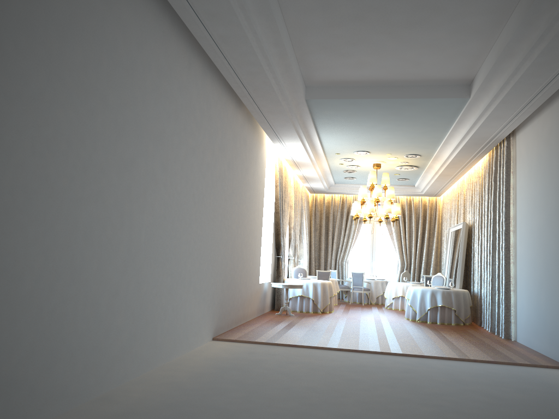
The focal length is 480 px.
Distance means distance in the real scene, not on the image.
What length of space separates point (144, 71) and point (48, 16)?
5.26 ft

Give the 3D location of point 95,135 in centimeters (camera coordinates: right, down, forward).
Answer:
(-165, -67, 434)

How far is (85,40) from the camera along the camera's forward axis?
13.6 feet

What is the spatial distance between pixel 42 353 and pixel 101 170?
5.42 ft

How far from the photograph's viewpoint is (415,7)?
6072mm

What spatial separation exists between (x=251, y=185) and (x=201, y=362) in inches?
190

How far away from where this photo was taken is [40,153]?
362 cm

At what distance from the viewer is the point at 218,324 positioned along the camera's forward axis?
826 centimetres

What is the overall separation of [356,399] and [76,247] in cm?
307

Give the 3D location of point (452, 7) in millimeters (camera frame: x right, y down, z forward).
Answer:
(2162, -2516, 6040)

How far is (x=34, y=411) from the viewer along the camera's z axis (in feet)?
11.9

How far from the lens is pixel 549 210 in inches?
313

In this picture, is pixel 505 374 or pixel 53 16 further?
pixel 505 374

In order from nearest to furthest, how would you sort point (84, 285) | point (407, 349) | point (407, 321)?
point (84, 285), point (407, 349), point (407, 321)

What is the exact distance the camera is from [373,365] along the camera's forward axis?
662cm

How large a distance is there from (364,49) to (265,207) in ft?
20.9

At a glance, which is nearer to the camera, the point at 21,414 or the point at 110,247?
the point at 21,414

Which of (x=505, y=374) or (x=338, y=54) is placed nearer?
(x=505, y=374)

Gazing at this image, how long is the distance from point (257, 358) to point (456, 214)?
34.6 ft

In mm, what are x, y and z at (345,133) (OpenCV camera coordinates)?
(1522, -1749, 11201)

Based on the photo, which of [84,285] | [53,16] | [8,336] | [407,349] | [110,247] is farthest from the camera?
[407,349]

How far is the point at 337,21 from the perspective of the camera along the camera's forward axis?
6511 mm

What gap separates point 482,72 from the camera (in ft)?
25.0
